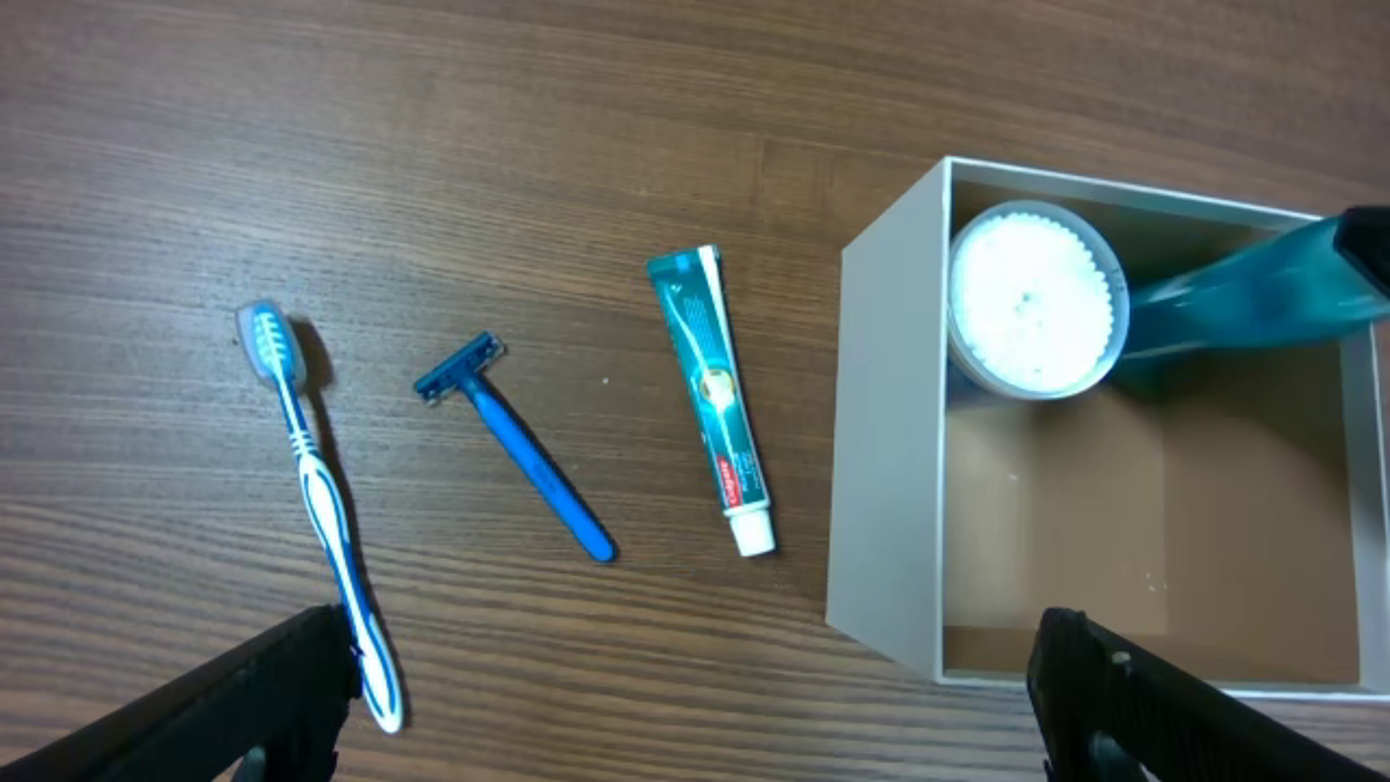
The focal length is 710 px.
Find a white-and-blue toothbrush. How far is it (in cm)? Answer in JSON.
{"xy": [268, 337], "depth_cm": 28.5}
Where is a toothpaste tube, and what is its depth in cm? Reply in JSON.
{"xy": [683, 272], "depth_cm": 33.1}
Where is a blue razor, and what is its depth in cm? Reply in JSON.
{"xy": [457, 372], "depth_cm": 30.6}
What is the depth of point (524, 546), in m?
0.31
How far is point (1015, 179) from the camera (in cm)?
26.7
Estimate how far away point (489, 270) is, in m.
0.33
